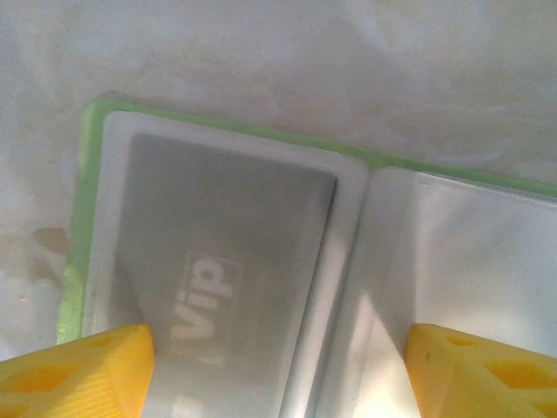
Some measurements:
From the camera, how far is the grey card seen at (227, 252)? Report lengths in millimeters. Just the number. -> 91
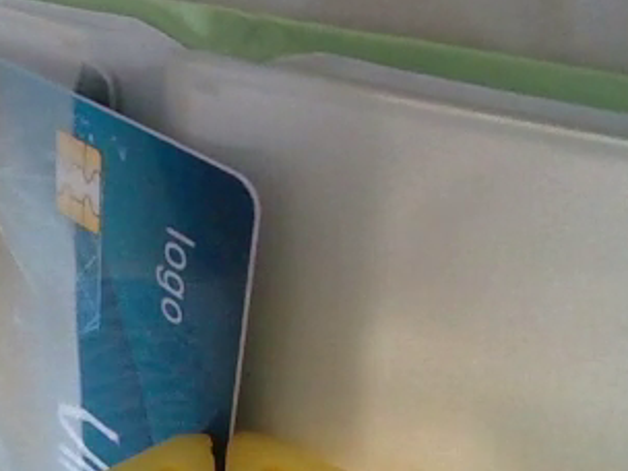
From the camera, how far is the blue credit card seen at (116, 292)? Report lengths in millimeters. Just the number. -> 101
